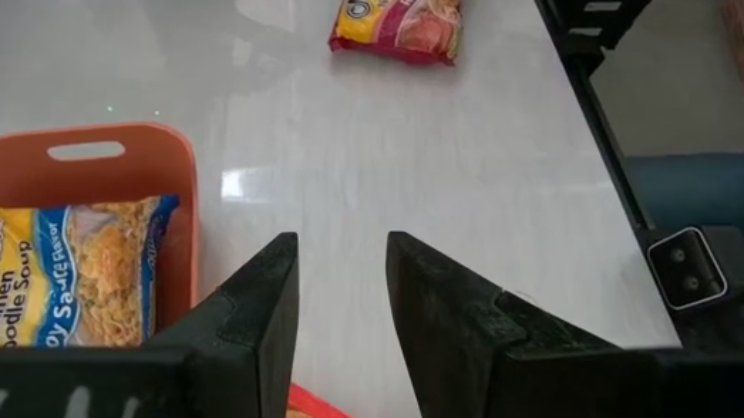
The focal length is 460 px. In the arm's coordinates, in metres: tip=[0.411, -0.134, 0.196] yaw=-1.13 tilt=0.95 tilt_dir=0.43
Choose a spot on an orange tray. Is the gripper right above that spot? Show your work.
Orange tray: at (88, 168)
Spot straight below the gripper: (318, 396)
Gap right in the image ≈ -0.147 m
Gap up in the image ≈ 0.125 m
Image right, in the arm's axes = (cos(yaw), sin(yaw)) = (cos(-1.13), sin(-1.13)) = (0.427, -0.904)
Image up, in the arm's axes = (-sin(yaw), cos(yaw)) = (0.904, 0.427)
Move = gap right × image right + gap up × image up = -0.147 × (0.427, -0.904) + 0.125 × (0.904, 0.427) = (0.050, 0.186) m
New position = tip + move = (0.411, -0.134) + (0.050, 0.186) = (0.461, 0.052) m
Distance to move = √(0.050² + 0.186²) = 0.193 m
Lined up (within 0.02 m)? 0.193 ≥ 0.02, so no
